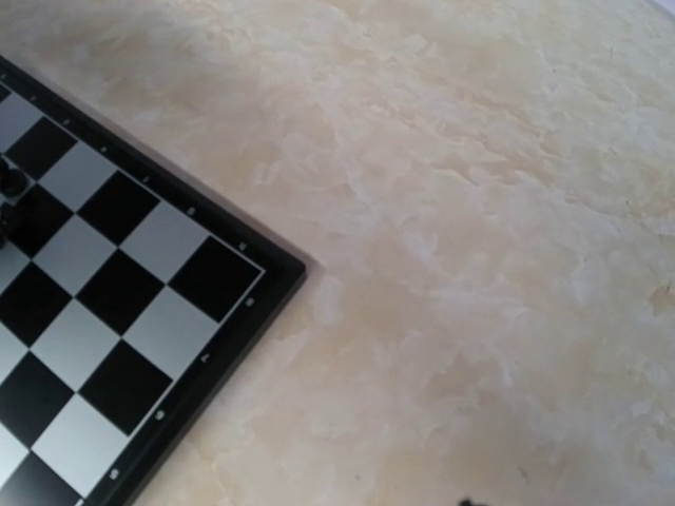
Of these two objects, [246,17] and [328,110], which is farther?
[246,17]

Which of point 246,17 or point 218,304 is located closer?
point 218,304

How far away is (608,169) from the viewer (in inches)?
12.12

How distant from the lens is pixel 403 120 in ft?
1.02

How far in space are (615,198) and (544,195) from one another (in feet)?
0.16

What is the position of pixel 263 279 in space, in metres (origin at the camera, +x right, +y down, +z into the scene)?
(-0.032, 0.012, 0.246)

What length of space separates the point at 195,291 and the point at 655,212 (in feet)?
0.88

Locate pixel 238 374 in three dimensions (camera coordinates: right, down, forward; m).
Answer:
(-0.043, 0.056, 0.244)

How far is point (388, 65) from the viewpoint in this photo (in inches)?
12.86

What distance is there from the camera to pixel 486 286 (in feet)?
0.89

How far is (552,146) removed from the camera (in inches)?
12.26

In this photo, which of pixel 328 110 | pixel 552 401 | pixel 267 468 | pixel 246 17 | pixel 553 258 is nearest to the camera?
pixel 267 468

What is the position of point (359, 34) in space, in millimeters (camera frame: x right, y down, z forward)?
(17, -143, 337)

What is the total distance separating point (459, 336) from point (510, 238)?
0.06m

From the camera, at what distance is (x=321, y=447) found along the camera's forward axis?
23.3 centimetres

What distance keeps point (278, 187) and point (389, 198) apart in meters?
0.06

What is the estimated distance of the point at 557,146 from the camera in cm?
31.2

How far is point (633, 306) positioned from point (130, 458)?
26.4 centimetres

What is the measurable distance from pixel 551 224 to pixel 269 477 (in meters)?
0.20

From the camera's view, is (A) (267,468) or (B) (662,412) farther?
(B) (662,412)

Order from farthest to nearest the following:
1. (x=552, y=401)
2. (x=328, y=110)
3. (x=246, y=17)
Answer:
(x=246, y=17) > (x=328, y=110) > (x=552, y=401)

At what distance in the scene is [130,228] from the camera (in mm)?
251

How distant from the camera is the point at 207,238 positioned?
252 mm
